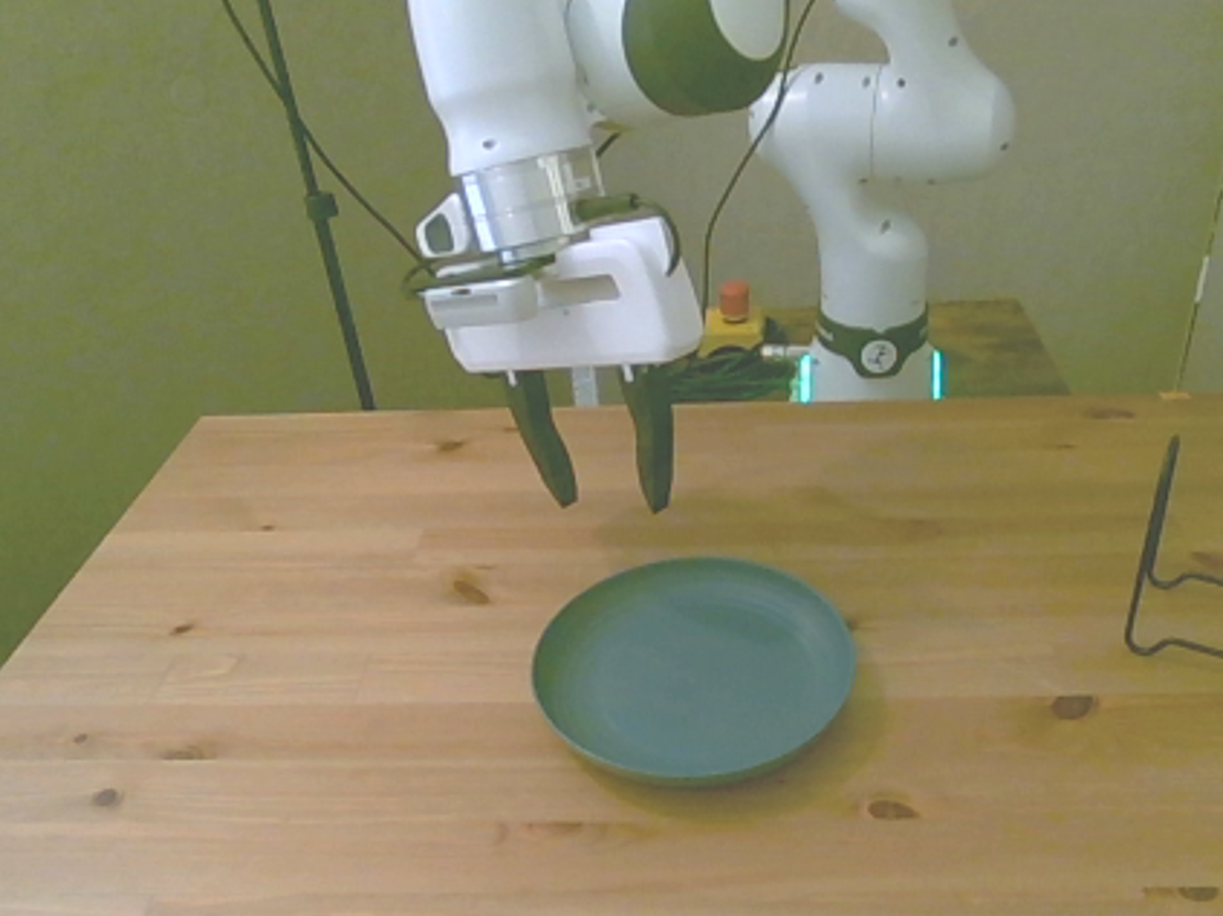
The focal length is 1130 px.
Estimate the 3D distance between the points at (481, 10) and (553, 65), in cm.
4.8
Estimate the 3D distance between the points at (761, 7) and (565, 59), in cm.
11.5
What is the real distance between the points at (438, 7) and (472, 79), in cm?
4.1
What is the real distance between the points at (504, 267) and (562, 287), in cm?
3.7
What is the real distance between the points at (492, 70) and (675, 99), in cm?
10.2
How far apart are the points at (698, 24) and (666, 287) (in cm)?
14.0
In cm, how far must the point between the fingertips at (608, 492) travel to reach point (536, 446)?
5.9
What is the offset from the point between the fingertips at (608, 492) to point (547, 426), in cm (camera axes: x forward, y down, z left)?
1.0, -4.4, 4.1
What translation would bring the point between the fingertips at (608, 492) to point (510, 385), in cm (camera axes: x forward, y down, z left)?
0.3, -7.1, 6.5
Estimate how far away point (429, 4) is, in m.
0.615
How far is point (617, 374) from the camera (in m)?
0.679
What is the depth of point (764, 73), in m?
0.637
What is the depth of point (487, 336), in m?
0.732
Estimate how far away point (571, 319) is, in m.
0.676
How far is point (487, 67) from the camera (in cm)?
61.8
